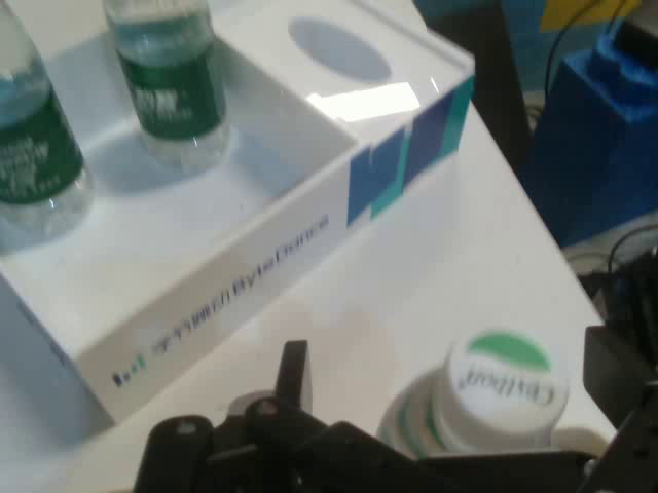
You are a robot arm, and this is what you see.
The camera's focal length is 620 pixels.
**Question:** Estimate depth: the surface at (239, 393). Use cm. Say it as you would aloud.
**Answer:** Thirty-five centimetres

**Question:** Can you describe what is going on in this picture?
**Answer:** A white ByteDance-branded tray holding two plastic water bottles with green labels sits on a white table. A white container with a green mark on its lid stands near the dark gripper at the bottom of the picture. Blue objects and dark cables can be seen beyond the table on the right.

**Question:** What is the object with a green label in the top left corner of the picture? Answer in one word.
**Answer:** Bottle

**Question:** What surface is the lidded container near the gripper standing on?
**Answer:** A white tabletop

